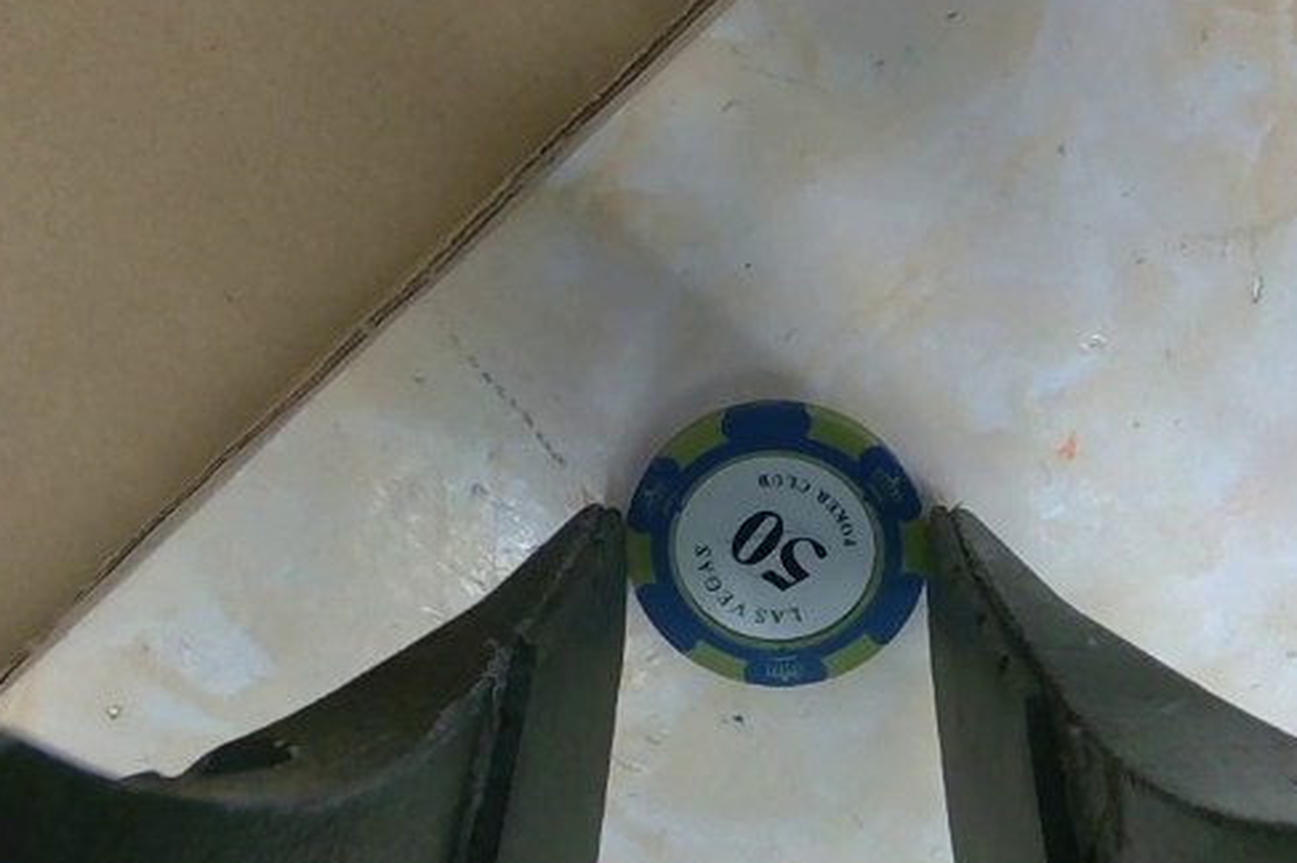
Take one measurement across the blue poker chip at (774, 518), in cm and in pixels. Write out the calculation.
Actual size ~ 3.8 cm
Opposite edges: (762, 404), (793, 682)
Apparent size = sqrt((793 - 762)**2 + (682 - 404)**2) = 280 px
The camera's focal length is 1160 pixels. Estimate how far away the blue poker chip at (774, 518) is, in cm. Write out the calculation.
Distance from the camera = focal length * actual size / apparent size = 1160 * 3.8 / 280 = 15.7 cm
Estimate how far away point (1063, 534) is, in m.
0.151
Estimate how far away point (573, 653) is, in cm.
10.5
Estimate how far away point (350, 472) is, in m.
0.154
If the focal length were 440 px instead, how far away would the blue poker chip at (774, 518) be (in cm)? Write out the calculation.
Distance from the camera = focal length * actual size / apparent size = 440 * 3.8 / 280 = 6.0 cm
